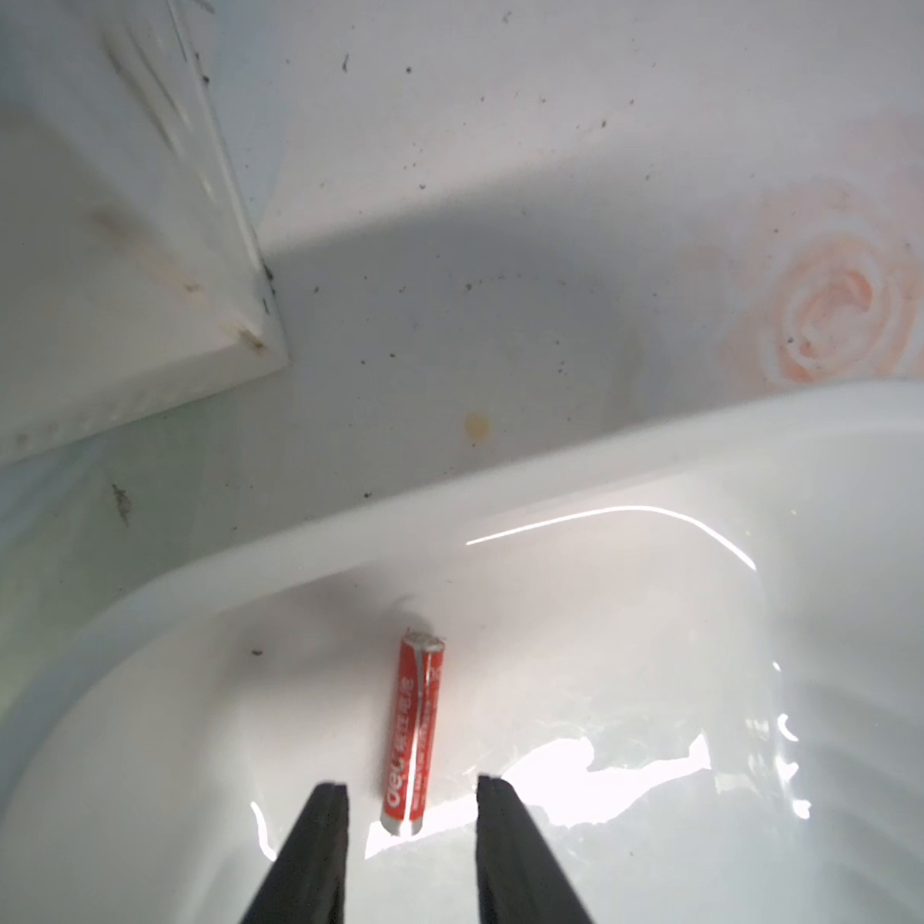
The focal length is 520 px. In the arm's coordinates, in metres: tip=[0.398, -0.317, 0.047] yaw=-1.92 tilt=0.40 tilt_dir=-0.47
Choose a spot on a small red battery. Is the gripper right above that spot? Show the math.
Small red battery: at (420, 659)
Where the gripper would land: (408, 717)
Gap right in the image ≈ 0.003 m
Gap up in the image ≈ 0.013 m
Image right, in the arm's axes = (cos(yaw), sin(yaw)) = (cos(-1.92), sin(-1.92)) = (-0.342, -0.940)
Image up, in the arm's axes = (-sin(yaw), cos(yaw)) = (0.940, -0.342)
Move = gap right × image right + gap up × image up = 0.003 × (-0.342, -0.940) + 0.013 × (0.940, -0.342) = (0.011, -0.007) m
New position = tip + move = (0.398, -0.317) + (0.011, -0.007) = (0.409, -0.324) m
Length of the move = √(0.011² + (-0.007)²) = 0.013 m
Lined up (within 0.02 m)? 0.013 < 0.02, so yes
